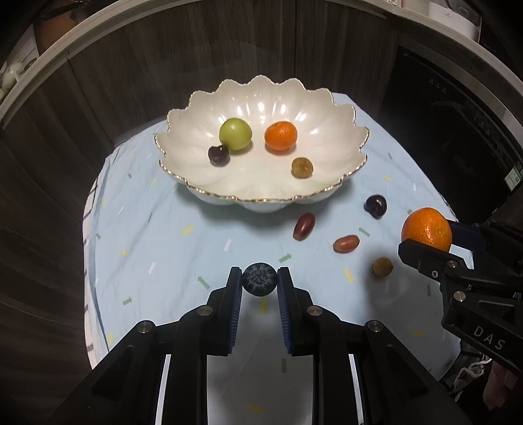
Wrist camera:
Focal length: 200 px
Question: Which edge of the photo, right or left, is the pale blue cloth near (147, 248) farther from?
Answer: Right.

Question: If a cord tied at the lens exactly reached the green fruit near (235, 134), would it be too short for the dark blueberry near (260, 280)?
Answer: No.

